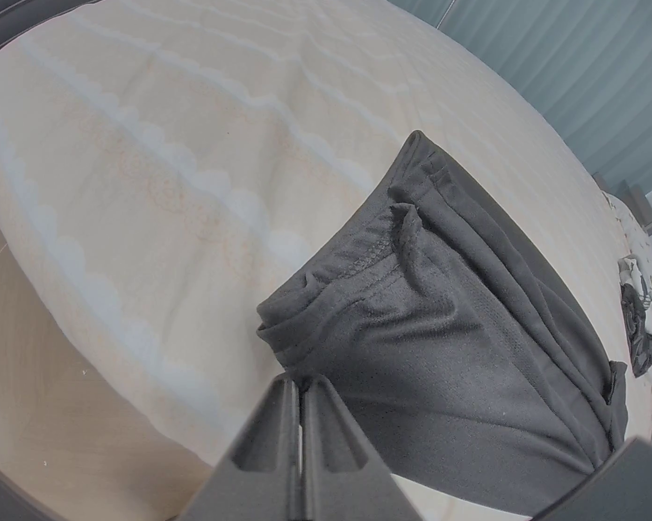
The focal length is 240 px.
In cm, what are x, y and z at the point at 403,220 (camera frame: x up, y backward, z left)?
(2.4, -14.4, -4.7)

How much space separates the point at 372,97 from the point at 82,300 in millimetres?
272

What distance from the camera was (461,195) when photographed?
16.3 centimetres

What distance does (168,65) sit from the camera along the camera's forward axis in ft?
0.46

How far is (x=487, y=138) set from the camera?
11.04 inches

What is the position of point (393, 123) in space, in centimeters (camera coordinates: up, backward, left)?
(12.3, -20.0, -6.4)

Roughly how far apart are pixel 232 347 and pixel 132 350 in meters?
0.04

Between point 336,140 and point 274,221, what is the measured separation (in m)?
0.09

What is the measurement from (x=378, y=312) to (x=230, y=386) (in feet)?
0.25

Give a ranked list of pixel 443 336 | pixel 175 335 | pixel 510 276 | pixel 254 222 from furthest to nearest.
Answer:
pixel 510 276 > pixel 443 336 > pixel 254 222 > pixel 175 335

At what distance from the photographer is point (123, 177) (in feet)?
0.31

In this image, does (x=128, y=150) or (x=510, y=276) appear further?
(x=510, y=276)

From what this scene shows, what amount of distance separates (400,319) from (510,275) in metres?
0.11

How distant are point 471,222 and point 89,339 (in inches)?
9.19

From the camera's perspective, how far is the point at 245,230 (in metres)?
0.11

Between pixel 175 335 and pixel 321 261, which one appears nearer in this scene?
pixel 175 335

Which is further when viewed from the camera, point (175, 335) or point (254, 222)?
point (254, 222)

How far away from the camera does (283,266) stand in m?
0.11

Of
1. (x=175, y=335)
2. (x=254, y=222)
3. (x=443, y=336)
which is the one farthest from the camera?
(x=443, y=336)

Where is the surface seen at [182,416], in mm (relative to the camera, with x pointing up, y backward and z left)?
(-63, -77, 56)

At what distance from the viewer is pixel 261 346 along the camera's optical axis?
9.6 centimetres

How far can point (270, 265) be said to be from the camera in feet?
0.36

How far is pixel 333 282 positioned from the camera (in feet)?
0.38
